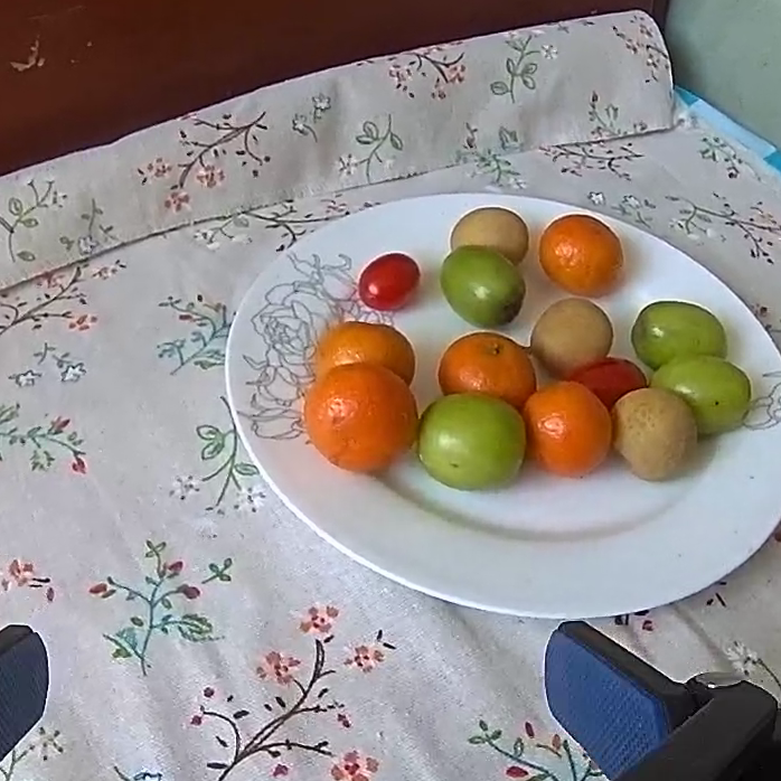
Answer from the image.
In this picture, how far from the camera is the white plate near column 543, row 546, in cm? 23.4
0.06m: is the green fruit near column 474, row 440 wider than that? no
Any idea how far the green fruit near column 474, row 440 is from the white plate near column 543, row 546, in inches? 1.5
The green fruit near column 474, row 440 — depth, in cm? 23.4
